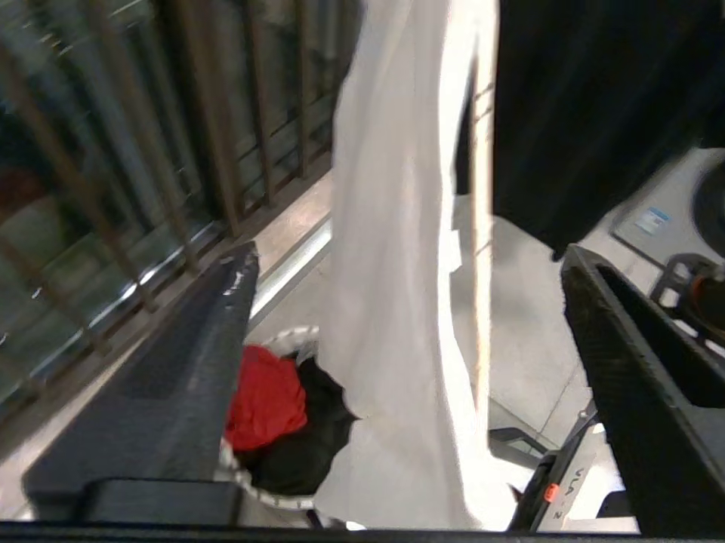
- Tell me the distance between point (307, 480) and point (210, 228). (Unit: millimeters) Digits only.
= 602
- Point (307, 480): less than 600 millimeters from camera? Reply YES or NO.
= NO
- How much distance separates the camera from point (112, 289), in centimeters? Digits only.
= 101.9
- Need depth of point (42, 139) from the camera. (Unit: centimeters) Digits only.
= 69.1
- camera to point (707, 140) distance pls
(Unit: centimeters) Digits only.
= 73.6
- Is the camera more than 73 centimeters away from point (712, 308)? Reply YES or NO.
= NO
